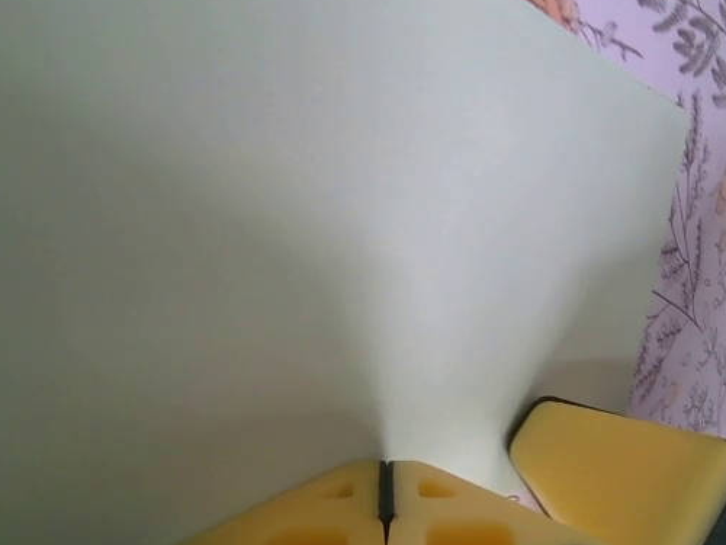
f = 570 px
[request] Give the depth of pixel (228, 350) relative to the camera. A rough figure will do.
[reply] 3 inches
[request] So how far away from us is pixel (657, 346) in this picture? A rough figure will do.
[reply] 7 inches
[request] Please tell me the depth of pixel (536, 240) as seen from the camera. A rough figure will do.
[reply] 4 inches
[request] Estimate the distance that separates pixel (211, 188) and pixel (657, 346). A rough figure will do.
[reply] 6 inches
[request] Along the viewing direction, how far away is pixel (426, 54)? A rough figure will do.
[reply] 3 inches
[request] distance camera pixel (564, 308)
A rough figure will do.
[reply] 5 inches
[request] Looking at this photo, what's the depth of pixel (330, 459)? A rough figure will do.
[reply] 3 inches
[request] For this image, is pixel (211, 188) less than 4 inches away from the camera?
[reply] yes
